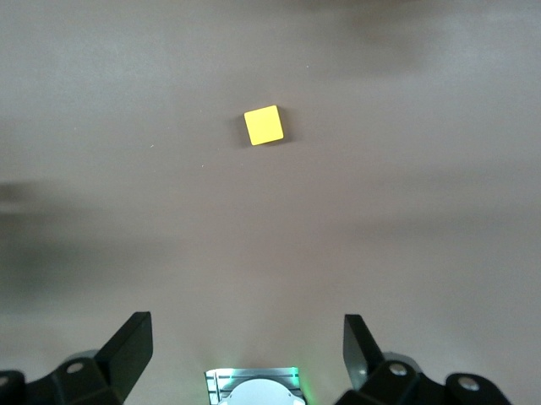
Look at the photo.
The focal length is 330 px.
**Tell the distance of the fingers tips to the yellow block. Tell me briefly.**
About 14.6in from the yellow block.

